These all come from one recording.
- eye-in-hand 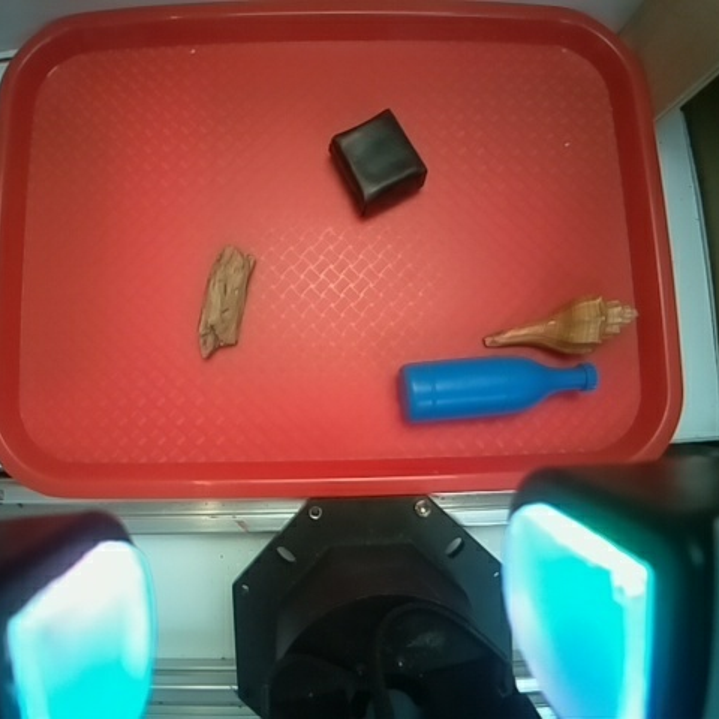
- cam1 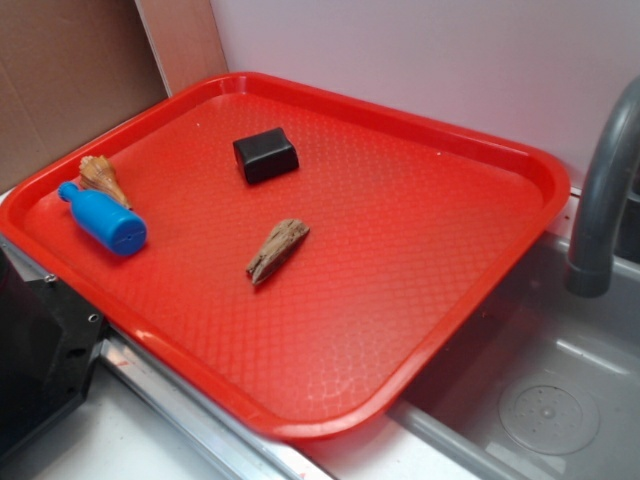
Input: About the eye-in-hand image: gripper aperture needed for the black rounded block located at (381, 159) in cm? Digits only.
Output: 4.2
